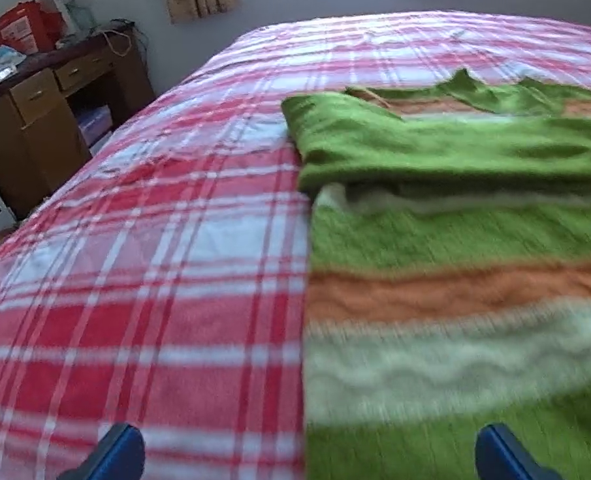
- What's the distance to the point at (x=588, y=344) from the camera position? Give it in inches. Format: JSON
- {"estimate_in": 5.0}
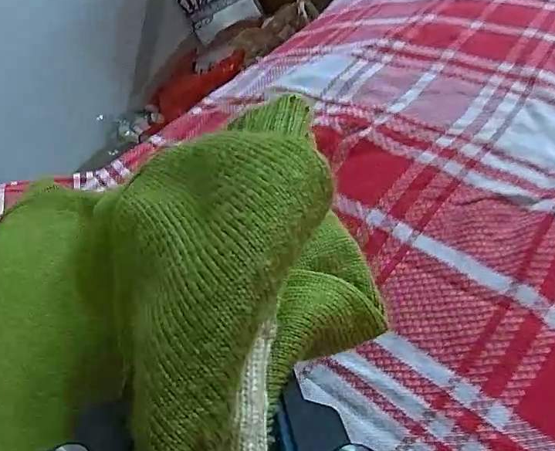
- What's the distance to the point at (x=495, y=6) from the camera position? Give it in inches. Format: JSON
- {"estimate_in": 10.9}
